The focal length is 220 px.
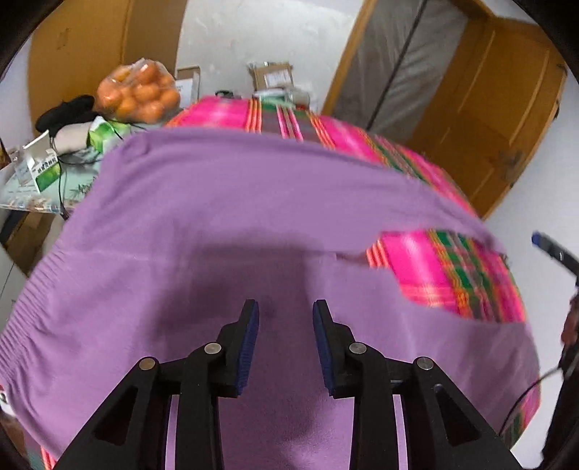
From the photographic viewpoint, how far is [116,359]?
9.7cm

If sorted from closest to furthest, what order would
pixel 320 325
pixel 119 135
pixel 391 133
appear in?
pixel 320 325
pixel 119 135
pixel 391 133

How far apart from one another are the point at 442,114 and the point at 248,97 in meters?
1.343

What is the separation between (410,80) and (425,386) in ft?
6.240

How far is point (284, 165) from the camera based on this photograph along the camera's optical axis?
0.266 metres

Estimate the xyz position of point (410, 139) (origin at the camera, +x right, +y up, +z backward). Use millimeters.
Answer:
(1032, 920, -1515)

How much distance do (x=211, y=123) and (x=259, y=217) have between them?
9.95 inches

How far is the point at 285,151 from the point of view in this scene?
0.926 feet

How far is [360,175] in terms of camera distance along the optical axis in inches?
12.16

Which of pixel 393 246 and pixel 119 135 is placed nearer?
pixel 393 246

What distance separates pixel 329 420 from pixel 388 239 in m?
0.207

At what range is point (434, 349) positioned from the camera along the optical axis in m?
0.160

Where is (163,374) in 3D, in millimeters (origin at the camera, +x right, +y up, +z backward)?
(-47, -47, -65)

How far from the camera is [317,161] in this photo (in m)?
0.295

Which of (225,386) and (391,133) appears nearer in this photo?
(225,386)

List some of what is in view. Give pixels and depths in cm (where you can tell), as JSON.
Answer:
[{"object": "wooden door", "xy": [499, 109]}, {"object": "purple knit sweater", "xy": [224, 224], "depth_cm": 18.5}]

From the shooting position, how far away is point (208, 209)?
0.189 meters

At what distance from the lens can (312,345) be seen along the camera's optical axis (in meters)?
0.140
